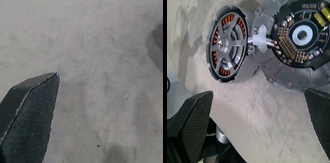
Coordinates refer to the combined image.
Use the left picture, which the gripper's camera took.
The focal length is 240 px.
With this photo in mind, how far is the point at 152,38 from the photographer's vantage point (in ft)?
0.740

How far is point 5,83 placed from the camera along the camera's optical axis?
21.6 cm

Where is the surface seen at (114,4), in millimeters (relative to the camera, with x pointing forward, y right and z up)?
(276, 39, 92)

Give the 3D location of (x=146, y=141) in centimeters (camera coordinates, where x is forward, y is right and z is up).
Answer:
(16.4, 4.5, -4.2)

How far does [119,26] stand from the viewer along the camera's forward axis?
0.811 ft

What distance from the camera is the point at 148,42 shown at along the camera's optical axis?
223mm

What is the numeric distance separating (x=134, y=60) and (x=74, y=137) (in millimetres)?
87

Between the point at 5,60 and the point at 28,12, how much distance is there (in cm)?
7.8

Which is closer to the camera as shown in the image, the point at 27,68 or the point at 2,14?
the point at 27,68

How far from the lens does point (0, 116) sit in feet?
0.235

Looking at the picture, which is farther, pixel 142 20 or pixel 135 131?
pixel 142 20

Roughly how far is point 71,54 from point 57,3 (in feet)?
0.318

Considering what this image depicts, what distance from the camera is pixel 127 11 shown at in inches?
10.32

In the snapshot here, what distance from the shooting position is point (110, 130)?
173 mm

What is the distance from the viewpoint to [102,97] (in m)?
0.193

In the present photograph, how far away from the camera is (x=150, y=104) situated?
0.595 feet

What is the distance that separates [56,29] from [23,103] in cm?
19.4

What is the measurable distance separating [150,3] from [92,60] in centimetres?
10.9

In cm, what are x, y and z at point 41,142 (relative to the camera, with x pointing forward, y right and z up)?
(8.8, -1.4, -2.1)

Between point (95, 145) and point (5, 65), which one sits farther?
point (5, 65)

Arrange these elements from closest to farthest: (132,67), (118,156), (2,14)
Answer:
(118,156) < (132,67) < (2,14)

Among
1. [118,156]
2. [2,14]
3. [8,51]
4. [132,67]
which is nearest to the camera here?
[118,156]
